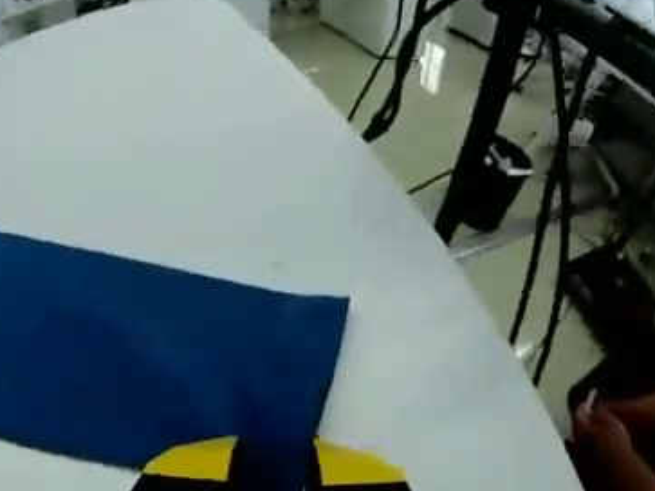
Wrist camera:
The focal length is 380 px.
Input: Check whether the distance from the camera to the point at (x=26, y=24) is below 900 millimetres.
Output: no
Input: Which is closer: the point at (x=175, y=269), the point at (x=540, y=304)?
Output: the point at (x=175, y=269)
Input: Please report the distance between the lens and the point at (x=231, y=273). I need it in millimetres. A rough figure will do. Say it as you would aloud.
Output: one hundred ninety-one millimetres
